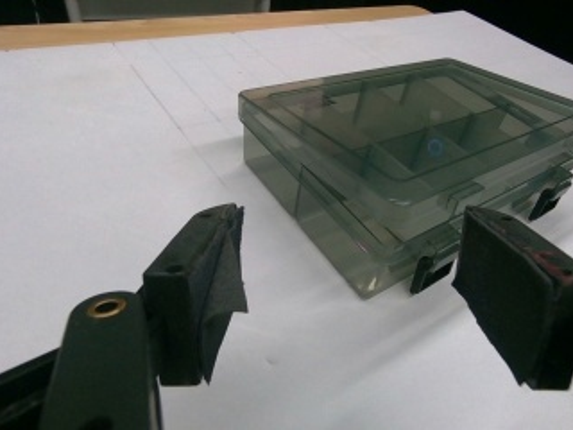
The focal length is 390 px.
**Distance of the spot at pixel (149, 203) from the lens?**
~223 mm.

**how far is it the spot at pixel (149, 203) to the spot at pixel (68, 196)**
~42 mm.

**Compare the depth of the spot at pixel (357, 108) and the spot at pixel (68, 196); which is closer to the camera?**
The spot at pixel (68, 196).

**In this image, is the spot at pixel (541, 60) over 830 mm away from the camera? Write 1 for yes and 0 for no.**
0

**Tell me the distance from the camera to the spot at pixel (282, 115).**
~217 mm.

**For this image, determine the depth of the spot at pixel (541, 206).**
~240 mm.

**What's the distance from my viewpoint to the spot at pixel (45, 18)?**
~1424 mm.

